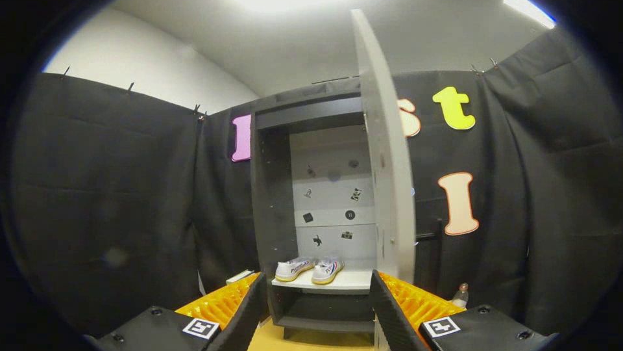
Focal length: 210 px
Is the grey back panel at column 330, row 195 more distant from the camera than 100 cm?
no
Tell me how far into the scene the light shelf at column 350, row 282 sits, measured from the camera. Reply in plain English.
About 53.6 cm.
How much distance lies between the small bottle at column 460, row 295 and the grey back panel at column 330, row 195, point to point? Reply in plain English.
Around 67.5 cm, point to point.
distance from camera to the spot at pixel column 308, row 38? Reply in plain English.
Close to 136.2 cm.
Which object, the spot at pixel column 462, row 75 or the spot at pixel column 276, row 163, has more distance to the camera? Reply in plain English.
The spot at pixel column 462, row 75 is more distant.
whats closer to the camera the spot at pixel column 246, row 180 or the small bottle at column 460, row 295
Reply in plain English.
I'd say the small bottle at column 460, row 295.
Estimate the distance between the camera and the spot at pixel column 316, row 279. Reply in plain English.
That's 54.6 cm.
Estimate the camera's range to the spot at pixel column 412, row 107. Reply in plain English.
Looks like 97.4 cm.
